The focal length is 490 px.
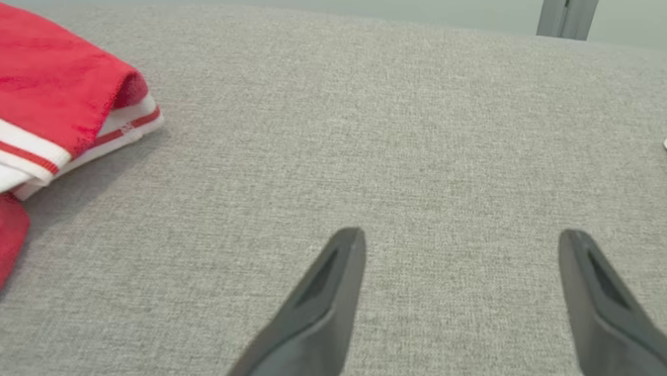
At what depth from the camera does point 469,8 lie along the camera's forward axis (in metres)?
0.65

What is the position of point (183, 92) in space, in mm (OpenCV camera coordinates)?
(-79, -51, 289)

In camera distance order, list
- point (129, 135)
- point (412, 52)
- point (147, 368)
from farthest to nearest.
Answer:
1. point (412, 52)
2. point (129, 135)
3. point (147, 368)

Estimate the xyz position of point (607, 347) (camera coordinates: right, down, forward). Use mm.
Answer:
(44, 26, 70)

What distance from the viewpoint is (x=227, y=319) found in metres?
0.18

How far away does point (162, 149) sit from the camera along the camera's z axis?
0.814ft

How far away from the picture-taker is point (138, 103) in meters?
0.24

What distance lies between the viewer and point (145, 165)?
241 mm

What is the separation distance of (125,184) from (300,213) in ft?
0.25

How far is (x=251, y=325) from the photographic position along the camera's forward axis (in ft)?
0.57

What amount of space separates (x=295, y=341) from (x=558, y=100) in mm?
254

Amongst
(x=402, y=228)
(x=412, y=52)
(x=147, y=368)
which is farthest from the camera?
(x=412, y=52)

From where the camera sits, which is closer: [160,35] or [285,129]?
[285,129]

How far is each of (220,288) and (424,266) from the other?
0.07 m

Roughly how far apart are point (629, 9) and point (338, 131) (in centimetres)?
57.7

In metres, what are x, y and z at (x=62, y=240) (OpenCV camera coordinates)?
(-0.102, 0.021, 0.208)

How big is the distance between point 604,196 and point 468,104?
3.79 inches

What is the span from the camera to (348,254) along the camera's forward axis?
0.10 meters

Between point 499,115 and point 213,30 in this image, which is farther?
point 213,30

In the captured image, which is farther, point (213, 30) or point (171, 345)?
point (213, 30)

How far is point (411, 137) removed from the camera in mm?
248

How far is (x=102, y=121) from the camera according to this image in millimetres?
222
